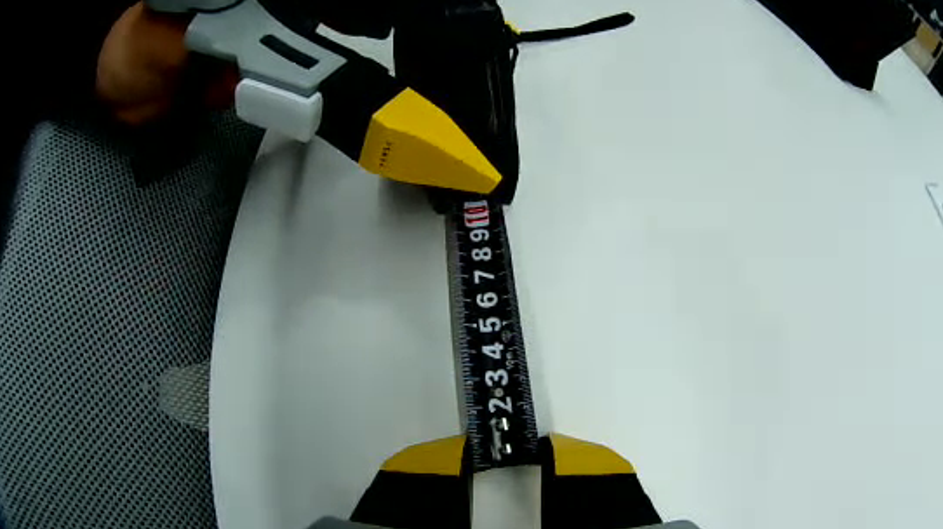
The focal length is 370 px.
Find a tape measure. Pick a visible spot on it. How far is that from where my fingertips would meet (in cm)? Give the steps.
Where the fingertips would meet: pixel (519, 421), depth ~ 12.5 cm
Tape measure: pixel (488, 329), depth ~ 12.2 cm
Ahead = object depth - fingertip depth = 12.2 - 12.5 = -0.3 cm
Right of the fingertips ~ -1.1 cm
Down from the fingertips ~ -3.6 cm
Total distance = sqrt(ahead**2 + right**2 + down**2) = sqrt((-0.3)**2 + (-1.1)**2 + (-3.6)**2) = 3.8 cm
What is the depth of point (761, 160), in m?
0.176
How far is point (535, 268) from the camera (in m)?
0.159
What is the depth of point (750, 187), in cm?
16.9
